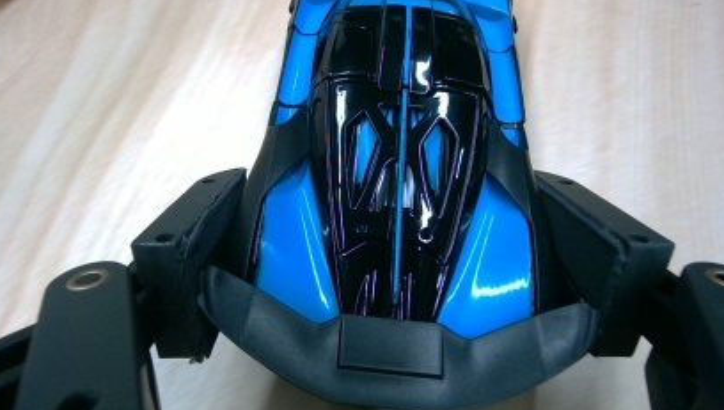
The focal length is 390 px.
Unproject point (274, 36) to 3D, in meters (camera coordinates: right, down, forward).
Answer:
(-0.033, -0.064, 0.144)

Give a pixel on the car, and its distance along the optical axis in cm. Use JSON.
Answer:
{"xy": [398, 151], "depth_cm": 8.0}

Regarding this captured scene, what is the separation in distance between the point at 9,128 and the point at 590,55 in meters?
0.204

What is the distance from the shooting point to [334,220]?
0.077 metres

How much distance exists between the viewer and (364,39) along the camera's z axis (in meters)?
0.088

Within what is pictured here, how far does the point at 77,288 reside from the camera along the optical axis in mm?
60

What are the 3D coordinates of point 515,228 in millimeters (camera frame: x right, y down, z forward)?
(31, 5, 77)

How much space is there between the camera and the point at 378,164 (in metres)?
0.079

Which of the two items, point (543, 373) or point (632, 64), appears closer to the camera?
point (543, 373)

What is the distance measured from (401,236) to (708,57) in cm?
14.1

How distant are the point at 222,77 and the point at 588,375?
143 millimetres

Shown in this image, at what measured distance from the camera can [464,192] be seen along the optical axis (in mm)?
79

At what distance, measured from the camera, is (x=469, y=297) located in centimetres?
7.3

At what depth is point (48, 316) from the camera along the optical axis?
0.054 metres

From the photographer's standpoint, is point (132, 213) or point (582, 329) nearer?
point (582, 329)

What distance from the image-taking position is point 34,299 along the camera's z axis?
104 millimetres

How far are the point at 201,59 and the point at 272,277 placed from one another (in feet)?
0.340

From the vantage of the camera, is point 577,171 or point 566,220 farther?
point 577,171
